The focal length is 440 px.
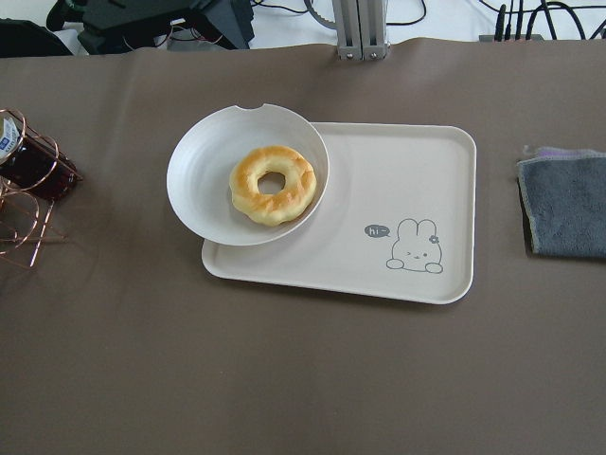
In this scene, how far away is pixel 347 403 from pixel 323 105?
37.3cm

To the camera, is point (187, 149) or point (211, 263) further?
point (187, 149)

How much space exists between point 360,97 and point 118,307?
40.7cm

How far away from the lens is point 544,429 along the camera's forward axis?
395 mm

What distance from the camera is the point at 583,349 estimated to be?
0.415 meters

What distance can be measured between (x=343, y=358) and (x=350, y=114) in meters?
0.311

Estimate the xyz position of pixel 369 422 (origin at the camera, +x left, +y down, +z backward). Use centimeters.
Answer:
(-6.4, 19.0, -42.5)

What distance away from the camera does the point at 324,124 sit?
1.865ft

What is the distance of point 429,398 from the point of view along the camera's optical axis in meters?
0.423

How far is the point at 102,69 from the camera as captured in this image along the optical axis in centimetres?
71.0

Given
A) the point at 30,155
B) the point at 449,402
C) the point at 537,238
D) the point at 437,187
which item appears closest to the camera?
the point at 449,402

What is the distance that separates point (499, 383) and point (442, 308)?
0.086m

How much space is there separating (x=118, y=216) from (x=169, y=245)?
0.091 metres

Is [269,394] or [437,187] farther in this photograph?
[437,187]

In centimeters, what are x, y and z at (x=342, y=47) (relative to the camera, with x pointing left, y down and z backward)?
(-5.2, -24.3, -59.7)

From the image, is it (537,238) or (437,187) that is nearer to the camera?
(537,238)

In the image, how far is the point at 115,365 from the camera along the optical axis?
1.635 ft

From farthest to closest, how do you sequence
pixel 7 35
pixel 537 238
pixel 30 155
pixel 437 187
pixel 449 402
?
pixel 7 35 → pixel 30 155 → pixel 437 187 → pixel 537 238 → pixel 449 402

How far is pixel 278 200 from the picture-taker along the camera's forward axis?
0.508 m

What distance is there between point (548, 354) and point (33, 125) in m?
0.768

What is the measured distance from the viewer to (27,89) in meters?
0.727

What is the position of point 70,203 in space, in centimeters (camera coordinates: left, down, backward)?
(32.5, -3.2, -60.9)

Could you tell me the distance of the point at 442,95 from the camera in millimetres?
562
